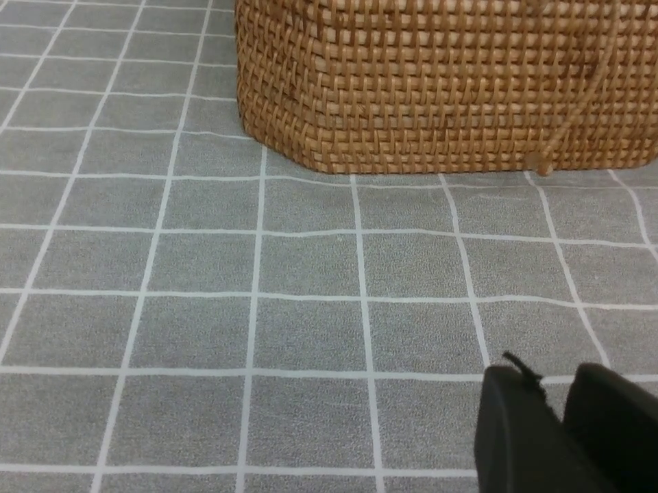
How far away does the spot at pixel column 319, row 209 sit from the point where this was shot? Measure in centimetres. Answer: 29.5 centimetres
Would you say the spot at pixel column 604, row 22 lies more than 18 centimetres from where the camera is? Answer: yes
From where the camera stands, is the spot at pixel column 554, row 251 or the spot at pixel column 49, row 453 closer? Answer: the spot at pixel column 49, row 453
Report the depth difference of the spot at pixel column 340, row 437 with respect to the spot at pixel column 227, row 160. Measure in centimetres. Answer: -10.5 centimetres
